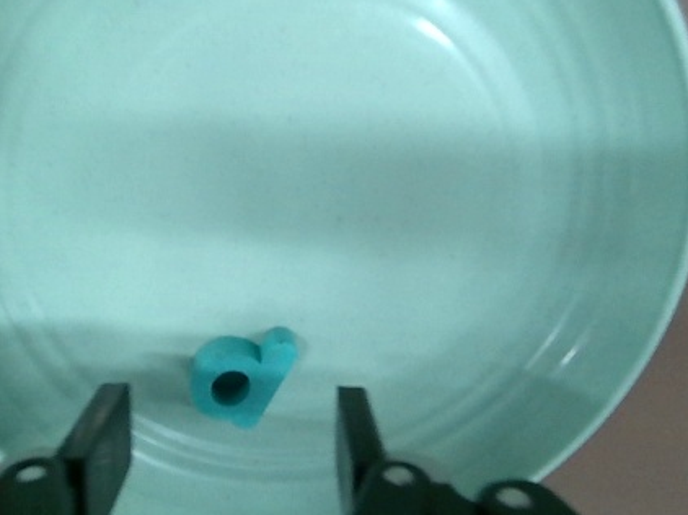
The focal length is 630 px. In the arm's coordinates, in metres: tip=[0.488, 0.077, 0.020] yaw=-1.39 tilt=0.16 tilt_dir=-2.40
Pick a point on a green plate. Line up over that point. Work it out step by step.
Green plate: pixel (333, 70)
Where the gripper would land: (234, 393)
Gap right in the picture ≈ 0.028 m
Gap up in the picture ≈ 0.088 m
Picture right, in the arm's axes = (cos(yaw), sin(yaw)) = (cos(-1.39), sin(-1.39)) = (0.180, -0.984)
Picture up, in the arm's axes = (-sin(yaw), cos(yaw)) = (0.984, 0.180)
Move = gap right × picture right + gap up × picture up = 0.028 × (0.180, -0.984) + 0.088 × (0.984, 0.180) = (0.092, -0.012) m
New position = tip + move = (0.488, 0.077) + (0.092, -0.012) = (0.580, 0.065) m
Length of the move = √(0.092² + (-0.012)²) = 0.093 m
Lined up before the move (within 0.02 m)? 0.093 ≥ 0.02, so no
